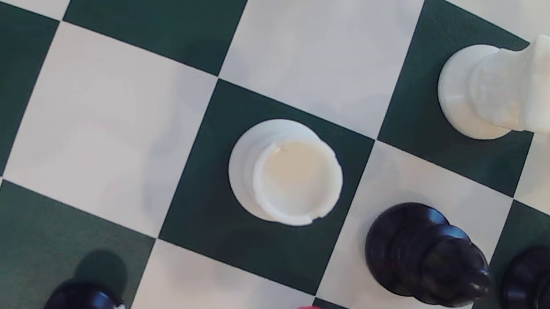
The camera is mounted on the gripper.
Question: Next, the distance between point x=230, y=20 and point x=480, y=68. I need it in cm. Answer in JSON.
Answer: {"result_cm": 5.4}

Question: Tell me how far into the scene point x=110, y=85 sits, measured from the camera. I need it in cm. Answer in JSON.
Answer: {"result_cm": 14.9}

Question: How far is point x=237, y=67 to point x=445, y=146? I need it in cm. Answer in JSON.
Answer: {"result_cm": 4.9}

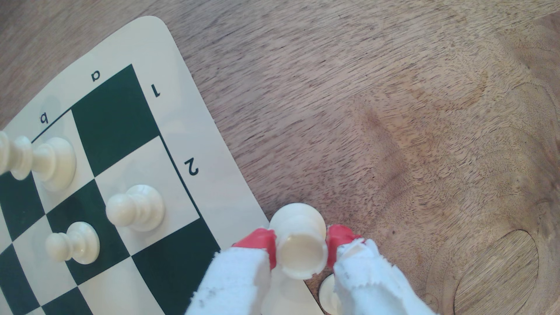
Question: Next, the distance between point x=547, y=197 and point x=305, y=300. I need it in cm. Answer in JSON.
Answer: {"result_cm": 14.5}

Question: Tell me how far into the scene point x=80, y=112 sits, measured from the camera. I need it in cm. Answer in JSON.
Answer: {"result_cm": 13.8}

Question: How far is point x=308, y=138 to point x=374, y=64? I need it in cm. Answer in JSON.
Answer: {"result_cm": 4.5}

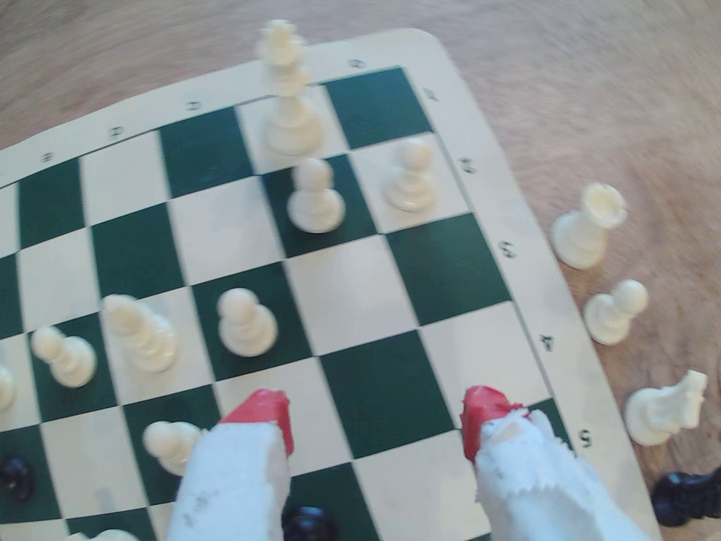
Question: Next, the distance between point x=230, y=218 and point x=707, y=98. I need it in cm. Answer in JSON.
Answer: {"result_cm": 24.5}

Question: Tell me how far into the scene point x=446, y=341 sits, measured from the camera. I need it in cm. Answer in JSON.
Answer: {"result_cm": 21.4}

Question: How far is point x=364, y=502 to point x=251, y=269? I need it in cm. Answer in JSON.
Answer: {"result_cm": 9.2}

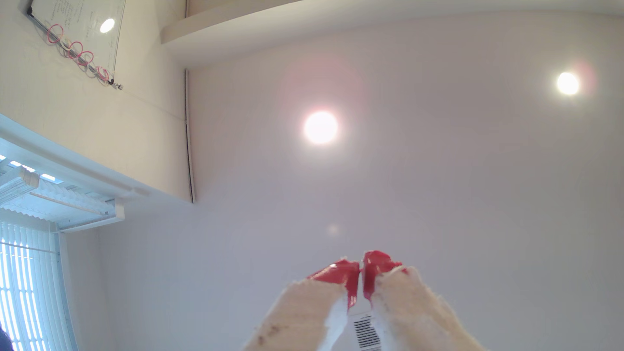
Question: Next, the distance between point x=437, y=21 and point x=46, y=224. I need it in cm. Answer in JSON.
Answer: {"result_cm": 137.1}

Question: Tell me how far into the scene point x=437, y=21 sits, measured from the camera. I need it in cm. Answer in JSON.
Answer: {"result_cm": 114.3}

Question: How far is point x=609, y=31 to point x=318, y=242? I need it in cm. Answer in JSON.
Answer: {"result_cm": 133.3}

